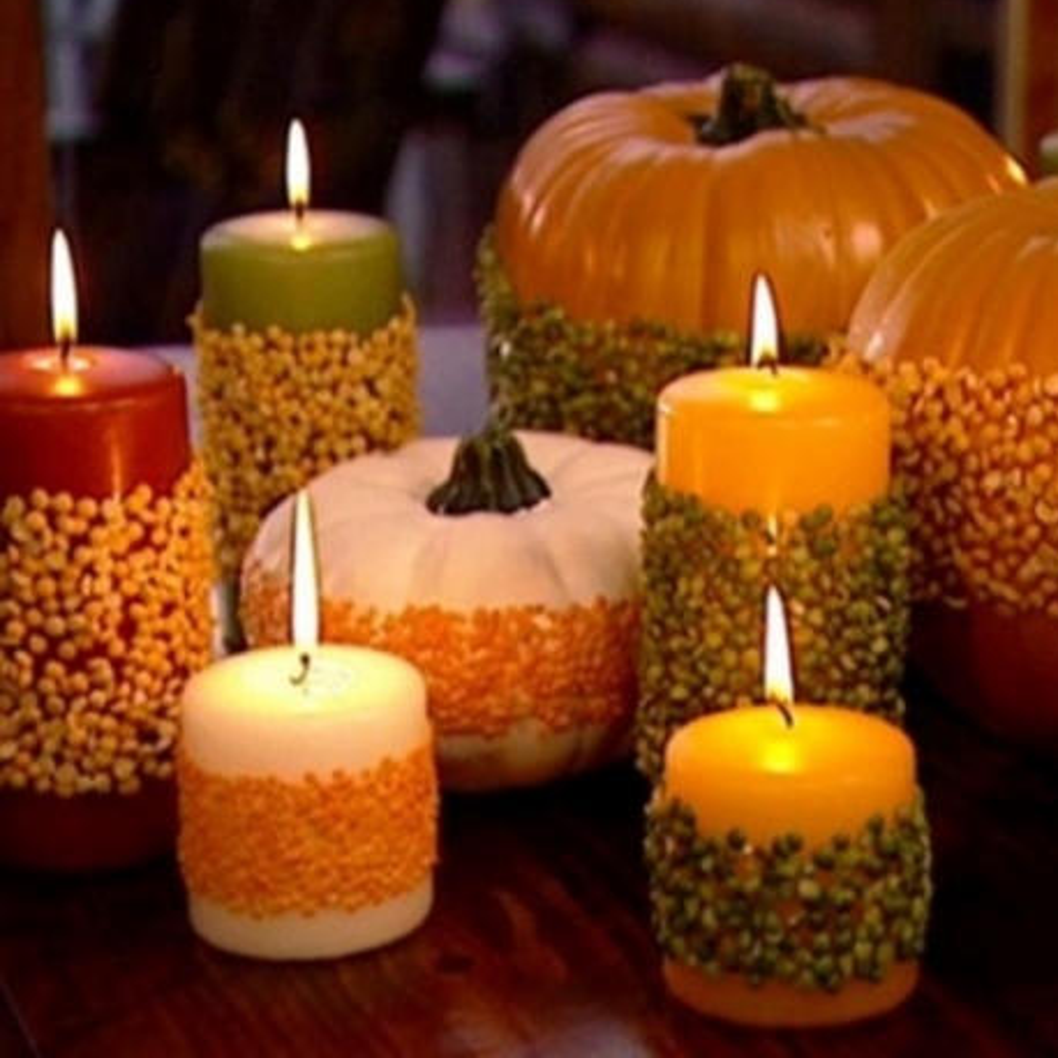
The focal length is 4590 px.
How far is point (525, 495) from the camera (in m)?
1.521
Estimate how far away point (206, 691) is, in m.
1.390
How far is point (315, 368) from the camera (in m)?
1.596
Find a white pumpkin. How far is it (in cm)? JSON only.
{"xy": [481, 599], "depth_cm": 147.6}
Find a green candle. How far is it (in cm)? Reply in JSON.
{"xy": [301, 264], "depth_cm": 159.2}
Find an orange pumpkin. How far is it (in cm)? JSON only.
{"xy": [701, 229], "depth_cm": 162.9}
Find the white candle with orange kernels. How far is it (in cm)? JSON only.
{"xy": [308, 793], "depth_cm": 137.7}
